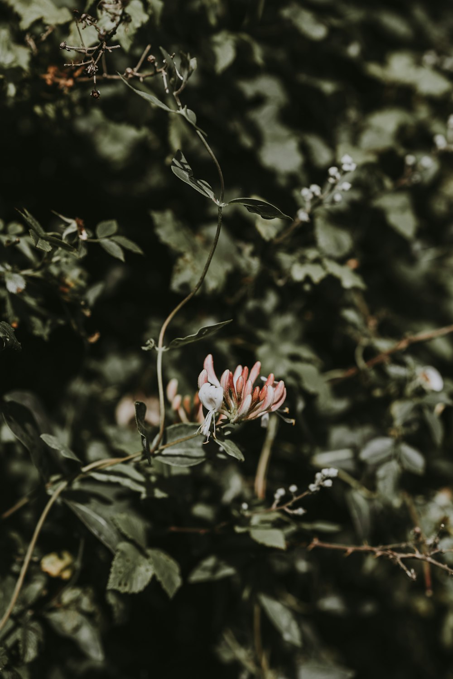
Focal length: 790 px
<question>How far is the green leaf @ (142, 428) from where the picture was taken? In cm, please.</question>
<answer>Approximately 41.8 centimetres.</answer>
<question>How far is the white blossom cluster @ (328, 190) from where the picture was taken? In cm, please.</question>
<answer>Approximately 51.0 centimetres.</answer>
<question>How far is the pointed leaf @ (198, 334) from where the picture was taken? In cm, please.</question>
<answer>Approximately 42.3 centimetres.</answer>
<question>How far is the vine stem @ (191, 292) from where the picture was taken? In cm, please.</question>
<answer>Approximately 46.4 centimetres.</answer>
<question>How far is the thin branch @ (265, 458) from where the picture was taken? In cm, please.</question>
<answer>Approximately 55.6 centimetres.</answer>
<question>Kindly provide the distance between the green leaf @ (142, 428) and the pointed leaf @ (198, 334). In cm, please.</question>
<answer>I get 5.7 centimetres.</answer>
